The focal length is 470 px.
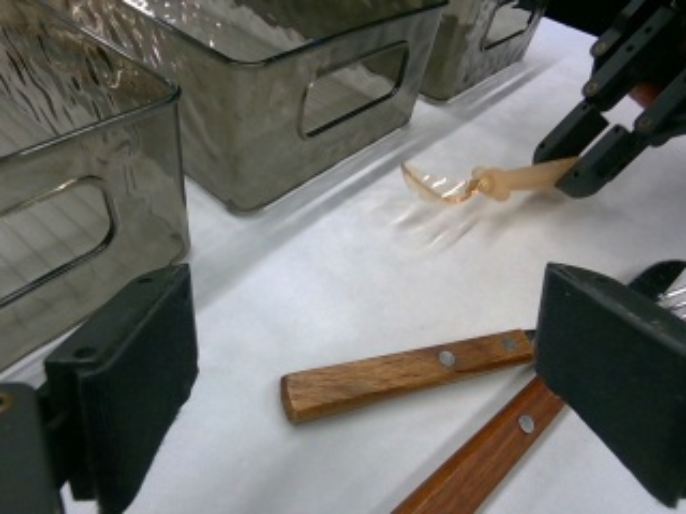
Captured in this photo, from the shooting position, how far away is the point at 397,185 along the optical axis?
261 millimetres

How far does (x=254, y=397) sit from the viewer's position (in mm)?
163

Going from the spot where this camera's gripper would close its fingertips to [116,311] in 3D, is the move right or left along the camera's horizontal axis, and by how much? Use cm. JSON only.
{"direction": "left", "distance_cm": 4.3}

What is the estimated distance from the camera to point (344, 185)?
254mm

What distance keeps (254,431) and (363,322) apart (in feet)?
0.21

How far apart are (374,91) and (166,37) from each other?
0.16m

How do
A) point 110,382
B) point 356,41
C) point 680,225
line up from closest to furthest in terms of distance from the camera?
point 110,382 → point 356,41 → point 680,225

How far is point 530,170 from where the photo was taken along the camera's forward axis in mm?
245

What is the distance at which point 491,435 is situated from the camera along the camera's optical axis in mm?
156

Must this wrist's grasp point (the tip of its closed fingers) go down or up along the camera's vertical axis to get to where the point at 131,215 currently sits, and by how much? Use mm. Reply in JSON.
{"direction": "up", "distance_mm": 22}

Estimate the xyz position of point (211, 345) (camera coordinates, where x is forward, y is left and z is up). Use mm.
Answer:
(174, 50, -34)

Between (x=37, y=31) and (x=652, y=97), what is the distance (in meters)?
0.30

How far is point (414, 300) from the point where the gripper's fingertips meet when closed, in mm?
96

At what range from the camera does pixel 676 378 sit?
6.6cm

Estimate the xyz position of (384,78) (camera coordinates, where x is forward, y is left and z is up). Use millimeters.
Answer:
(282, -25, 108)

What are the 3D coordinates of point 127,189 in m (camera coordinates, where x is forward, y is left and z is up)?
(0.152, 0.072, 0.022)

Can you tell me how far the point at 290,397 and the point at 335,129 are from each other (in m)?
0.14

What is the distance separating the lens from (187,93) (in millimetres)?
196

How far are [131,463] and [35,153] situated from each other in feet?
0.30

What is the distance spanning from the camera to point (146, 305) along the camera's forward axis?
7.6 cm

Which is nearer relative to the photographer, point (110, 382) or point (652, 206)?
point (110, 382)

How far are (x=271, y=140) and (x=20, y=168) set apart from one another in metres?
0.10

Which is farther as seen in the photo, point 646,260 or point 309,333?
point 646,260

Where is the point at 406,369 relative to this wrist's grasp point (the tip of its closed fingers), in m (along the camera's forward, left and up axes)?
(0.055, -0.016, -0.033)

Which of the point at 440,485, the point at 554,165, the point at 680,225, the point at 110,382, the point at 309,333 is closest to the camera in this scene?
the point at 110,382

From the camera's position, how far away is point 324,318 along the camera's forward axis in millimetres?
191

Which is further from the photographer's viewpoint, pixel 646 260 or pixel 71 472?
pixel 646 260
